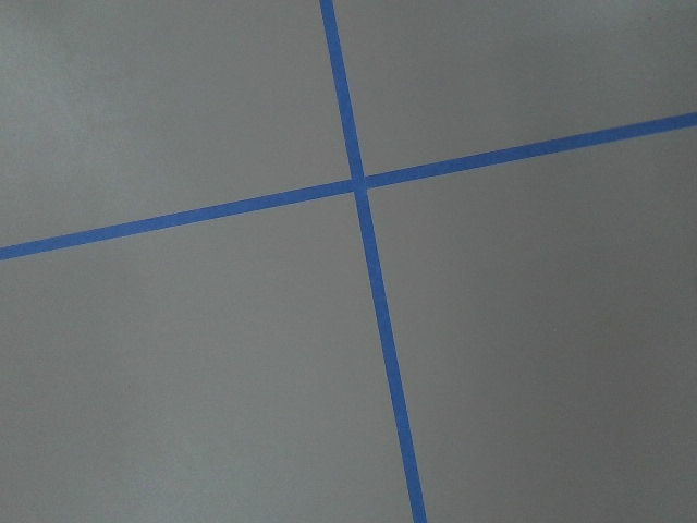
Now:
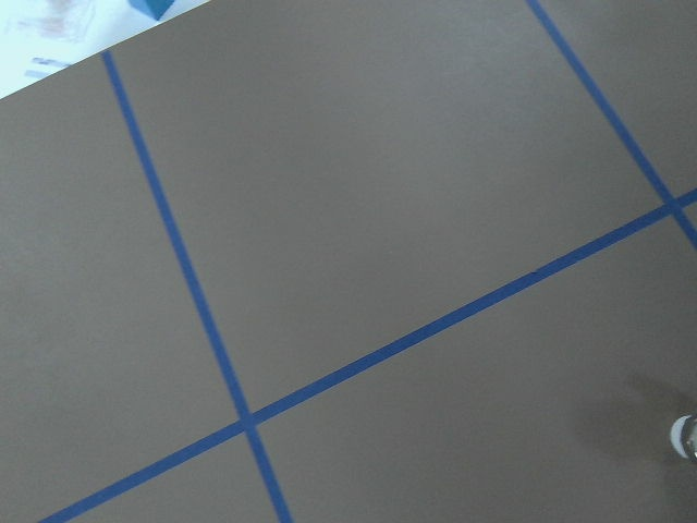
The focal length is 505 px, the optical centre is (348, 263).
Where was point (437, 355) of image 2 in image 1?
[575, 170]
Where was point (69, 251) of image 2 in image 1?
out of view
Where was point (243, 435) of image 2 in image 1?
[351, 194]
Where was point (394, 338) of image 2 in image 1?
[535, 140]
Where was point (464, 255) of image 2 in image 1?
[640, 71]
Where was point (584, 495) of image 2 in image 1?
[678, 344]
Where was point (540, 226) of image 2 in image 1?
out of view
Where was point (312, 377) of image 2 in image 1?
[436, 157]
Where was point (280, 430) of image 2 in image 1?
[390, 201]
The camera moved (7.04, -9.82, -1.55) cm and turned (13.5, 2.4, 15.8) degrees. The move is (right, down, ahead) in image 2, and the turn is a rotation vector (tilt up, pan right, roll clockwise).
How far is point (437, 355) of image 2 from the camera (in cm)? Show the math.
Same point in image 1: (575, 170)
Lens distortion: small
With the camera's turn undone = (575, 170) rotated by (-13.5, -2.4, -15.8) degrees = (528, 236)
Disparity in y = 236 - 355 = -119 px
Pixels from centre = 236 - 263 = -27 px
Depth = (focal length * move down - pixels from centre * move ahead) / disparity = (505 * (-9.82) - (-27) * (-1.55)) / (-119) = (-4959.1 - 41.85) / (-119) = -5000.95 / (-119) = 42.0 cm
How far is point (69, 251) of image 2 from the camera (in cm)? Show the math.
Same point in image 1: out of view, so can't triangulate
Depth: about 46.3 cm
